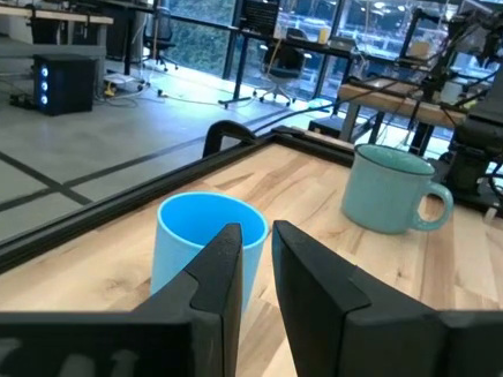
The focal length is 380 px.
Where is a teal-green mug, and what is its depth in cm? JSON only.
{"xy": [390, 182], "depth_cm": 48.7}
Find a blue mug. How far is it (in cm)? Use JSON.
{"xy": [195, 213], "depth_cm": 32.7}
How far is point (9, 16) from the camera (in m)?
3.08
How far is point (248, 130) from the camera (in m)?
0.72
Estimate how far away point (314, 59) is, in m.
4.63
